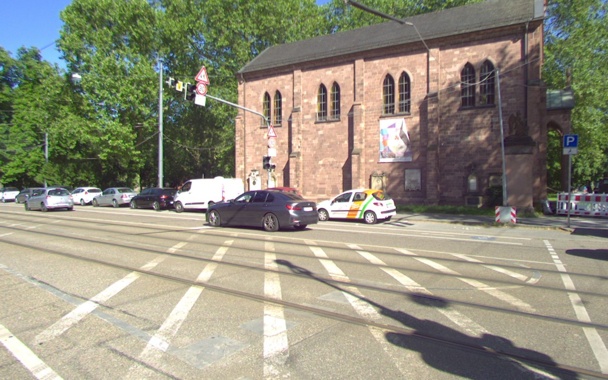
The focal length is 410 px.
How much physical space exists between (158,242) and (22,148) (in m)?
52.8

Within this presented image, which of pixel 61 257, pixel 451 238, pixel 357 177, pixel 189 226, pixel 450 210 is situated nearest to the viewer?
pixel 61 257

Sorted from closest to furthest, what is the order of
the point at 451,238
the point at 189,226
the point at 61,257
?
the point at 61,257 → the point at 451,238 → the point at 189,226

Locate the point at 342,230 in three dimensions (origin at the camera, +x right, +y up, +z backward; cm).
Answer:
(148, -149, -1579)

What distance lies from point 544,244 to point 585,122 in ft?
87.3

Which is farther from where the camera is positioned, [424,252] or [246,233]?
[246,233]

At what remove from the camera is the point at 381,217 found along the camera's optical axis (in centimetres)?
1731

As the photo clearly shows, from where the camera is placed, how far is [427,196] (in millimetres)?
23698

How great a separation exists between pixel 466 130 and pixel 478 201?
3.79m

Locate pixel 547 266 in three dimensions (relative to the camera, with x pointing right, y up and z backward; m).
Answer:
(4.72, -1.43, -8.04)

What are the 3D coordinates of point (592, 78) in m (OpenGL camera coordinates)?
(19.82, 7.43, -28.21)

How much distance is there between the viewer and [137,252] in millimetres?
9901

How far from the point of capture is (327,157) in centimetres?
2696

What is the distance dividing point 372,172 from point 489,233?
435 inches

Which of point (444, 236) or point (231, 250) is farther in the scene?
point (444, 236)

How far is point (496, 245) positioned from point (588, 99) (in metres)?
28.5

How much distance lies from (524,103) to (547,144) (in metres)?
2.30

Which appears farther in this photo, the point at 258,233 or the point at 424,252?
the point at 258,233

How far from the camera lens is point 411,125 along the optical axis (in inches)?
951

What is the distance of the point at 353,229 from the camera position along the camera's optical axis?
16.2 meters

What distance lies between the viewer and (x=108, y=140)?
38.9 metres

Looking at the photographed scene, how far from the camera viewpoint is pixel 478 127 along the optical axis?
22.3 metres

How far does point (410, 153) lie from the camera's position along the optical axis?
2419cm
